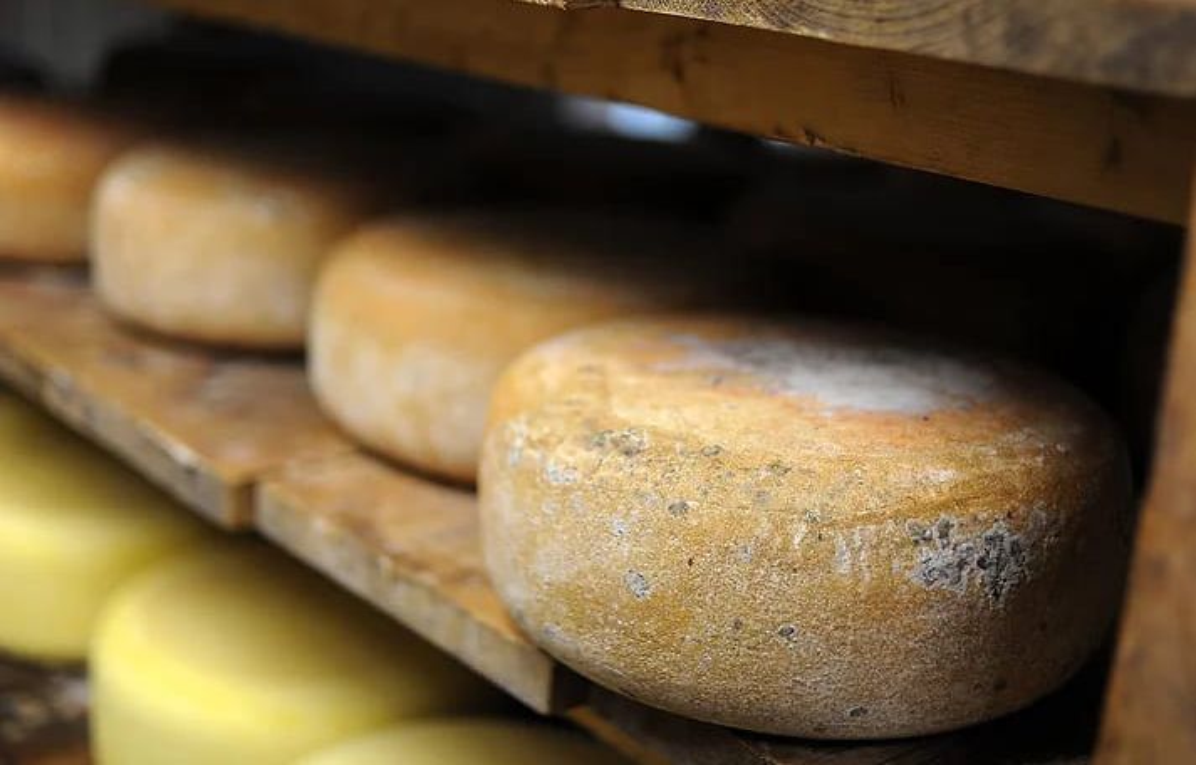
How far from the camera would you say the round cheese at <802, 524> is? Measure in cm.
Somewhere near 87.9 cm.
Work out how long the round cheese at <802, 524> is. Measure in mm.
Best guess, 245 mm.
